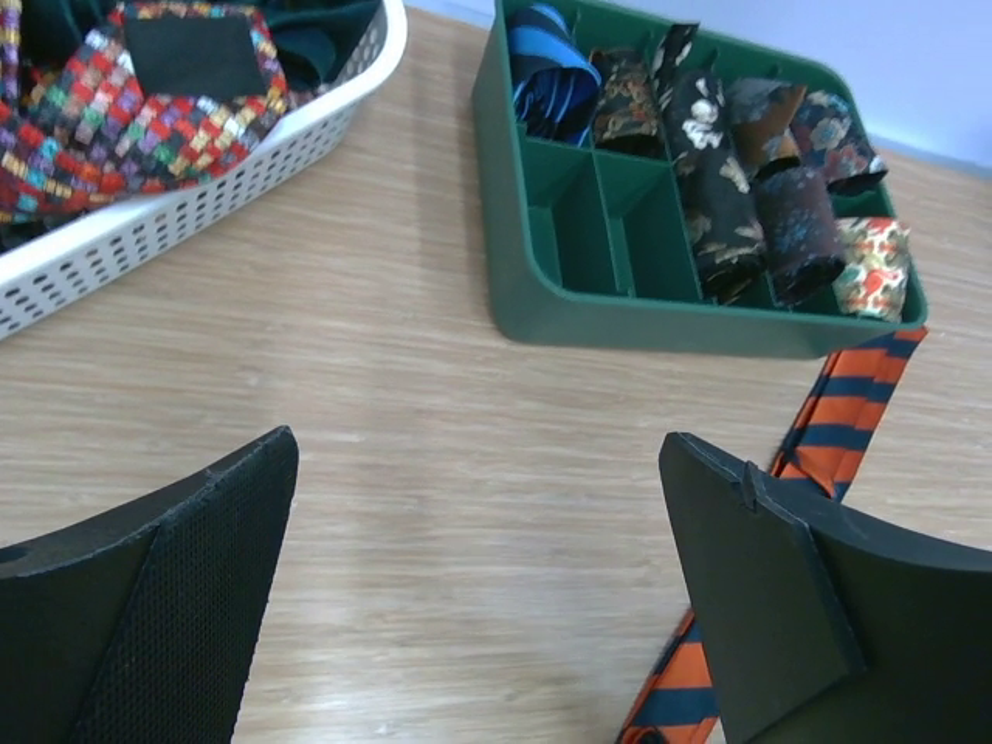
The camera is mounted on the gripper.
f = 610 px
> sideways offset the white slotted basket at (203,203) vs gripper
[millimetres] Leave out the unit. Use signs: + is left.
+145
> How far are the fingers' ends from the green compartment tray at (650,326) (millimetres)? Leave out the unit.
244
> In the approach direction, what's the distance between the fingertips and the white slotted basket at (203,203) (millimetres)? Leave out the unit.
184
